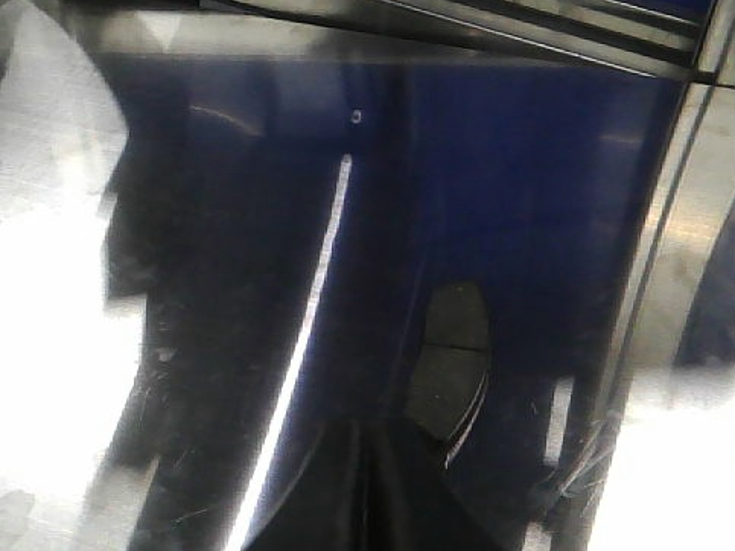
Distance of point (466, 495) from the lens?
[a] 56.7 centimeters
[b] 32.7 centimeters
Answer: [b] 32.7 centimeters
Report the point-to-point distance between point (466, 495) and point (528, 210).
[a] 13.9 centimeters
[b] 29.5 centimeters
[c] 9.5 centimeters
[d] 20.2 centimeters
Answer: [d] 20.2 centimeters
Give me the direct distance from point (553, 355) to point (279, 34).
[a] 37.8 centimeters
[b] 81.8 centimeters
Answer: [a] 37.8 centimeters
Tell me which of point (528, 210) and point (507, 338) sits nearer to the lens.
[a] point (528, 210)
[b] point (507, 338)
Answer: [b] point (507, 338)
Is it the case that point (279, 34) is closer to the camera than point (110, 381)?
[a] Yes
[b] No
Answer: [b] No
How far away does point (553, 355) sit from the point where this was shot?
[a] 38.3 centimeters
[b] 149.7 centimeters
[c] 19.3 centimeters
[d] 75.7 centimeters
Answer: [a] 38.3 centimeters
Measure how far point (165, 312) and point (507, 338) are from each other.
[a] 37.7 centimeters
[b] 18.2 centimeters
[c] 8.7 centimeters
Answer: [b] 18.2 centimeters
